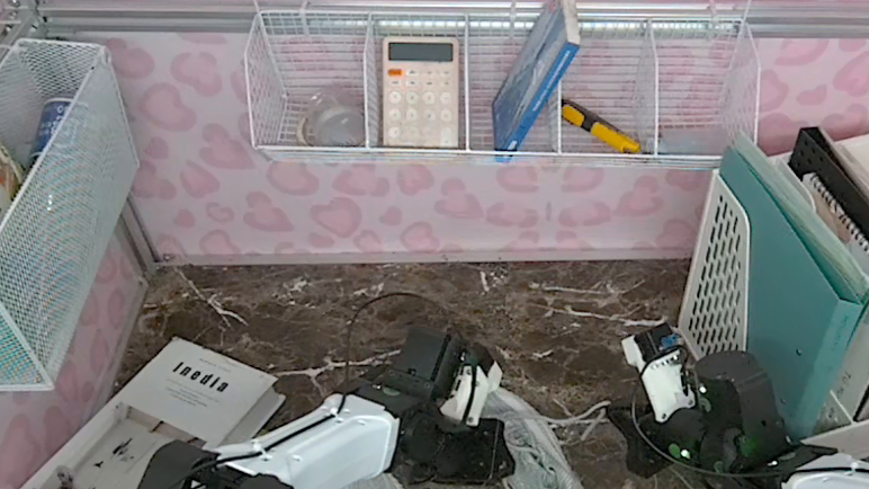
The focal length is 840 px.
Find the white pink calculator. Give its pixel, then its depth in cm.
(420, 77), 96.4 cm
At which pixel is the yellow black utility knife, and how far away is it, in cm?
(609, 132), 99.2 cm
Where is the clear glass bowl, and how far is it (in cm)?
(334, 125), 94.6 cm
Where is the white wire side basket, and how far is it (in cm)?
(11, 321), 74.5 cm
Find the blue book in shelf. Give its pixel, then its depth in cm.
(545, 56), 89.3 cm
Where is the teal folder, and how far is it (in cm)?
(812, 293), 78.5 cm
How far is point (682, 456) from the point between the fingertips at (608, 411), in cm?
13.4
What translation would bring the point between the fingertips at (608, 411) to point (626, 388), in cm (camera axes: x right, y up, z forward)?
4.0, 1.6, 14.2
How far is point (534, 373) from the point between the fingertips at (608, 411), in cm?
18.1
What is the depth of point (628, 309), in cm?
116.9
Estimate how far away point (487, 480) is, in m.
0.845
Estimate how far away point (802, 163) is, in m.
0.942
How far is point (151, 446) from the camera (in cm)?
97.8
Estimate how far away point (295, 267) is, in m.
1.239
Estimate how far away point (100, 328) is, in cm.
116.7
